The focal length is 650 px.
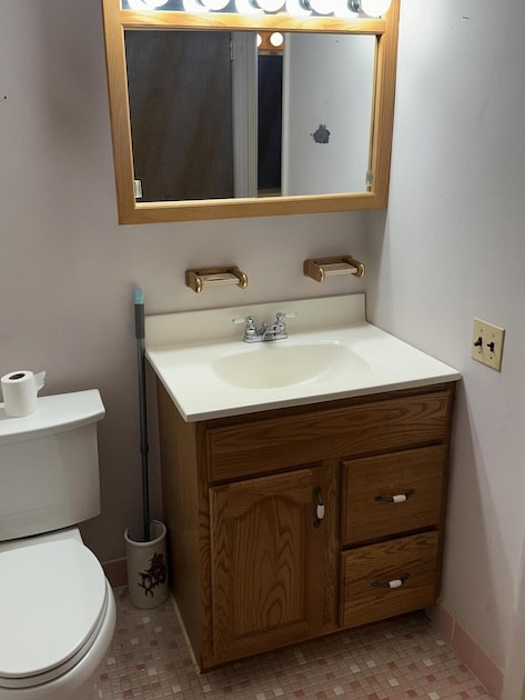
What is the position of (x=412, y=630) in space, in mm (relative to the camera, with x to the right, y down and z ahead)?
(467, 875, 2076)

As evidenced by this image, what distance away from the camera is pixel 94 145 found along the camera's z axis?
1.81 meters

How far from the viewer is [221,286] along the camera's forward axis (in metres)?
2.03

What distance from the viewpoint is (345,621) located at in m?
1.93

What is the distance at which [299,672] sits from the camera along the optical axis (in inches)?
75.6

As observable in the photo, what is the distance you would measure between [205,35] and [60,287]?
0.82 meters

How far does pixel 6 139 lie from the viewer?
1728mm

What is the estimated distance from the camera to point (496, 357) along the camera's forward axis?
1.64 meters

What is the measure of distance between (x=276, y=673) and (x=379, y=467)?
686 mm

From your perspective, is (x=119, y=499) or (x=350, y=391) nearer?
(x=350, y=391)

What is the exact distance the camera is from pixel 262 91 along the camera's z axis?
184cm

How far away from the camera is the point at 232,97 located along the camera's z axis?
1.82 metres

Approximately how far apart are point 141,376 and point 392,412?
75cm

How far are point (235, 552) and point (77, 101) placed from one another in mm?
1295

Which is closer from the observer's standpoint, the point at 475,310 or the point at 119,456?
the point at 475,310

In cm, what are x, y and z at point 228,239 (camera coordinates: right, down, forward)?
(-11, -35, 205)

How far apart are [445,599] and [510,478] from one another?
1.83ft

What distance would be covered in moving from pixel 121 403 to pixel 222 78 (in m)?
1.03

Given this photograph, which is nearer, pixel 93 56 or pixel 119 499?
pixel 93 56

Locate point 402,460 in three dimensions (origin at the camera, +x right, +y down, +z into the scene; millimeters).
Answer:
(387, 306, 1830)

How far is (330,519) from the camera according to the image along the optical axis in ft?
5.94
